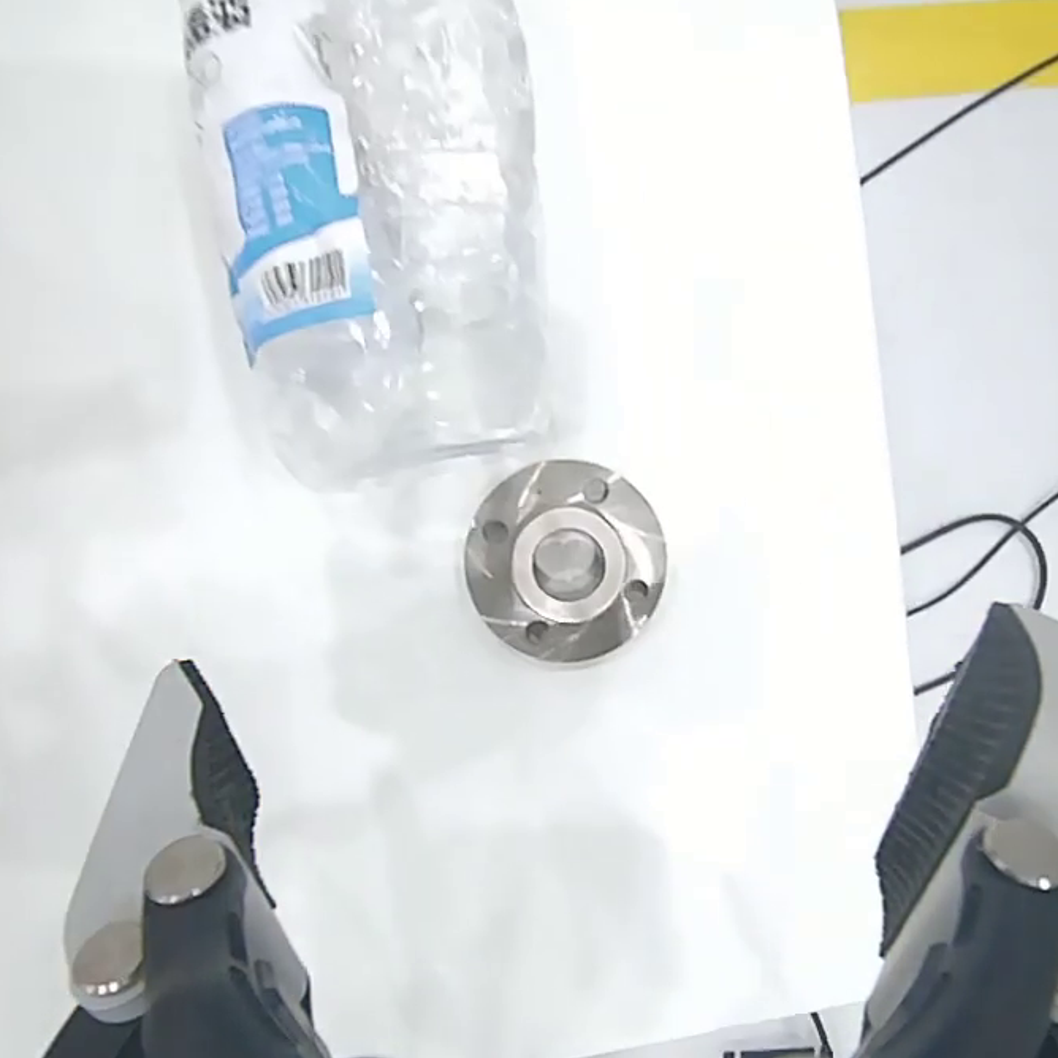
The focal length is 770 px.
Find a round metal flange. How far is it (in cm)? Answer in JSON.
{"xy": [561, 545], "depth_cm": 20.7}
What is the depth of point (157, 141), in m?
0.203
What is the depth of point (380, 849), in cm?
22.7
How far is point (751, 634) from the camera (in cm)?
22.8
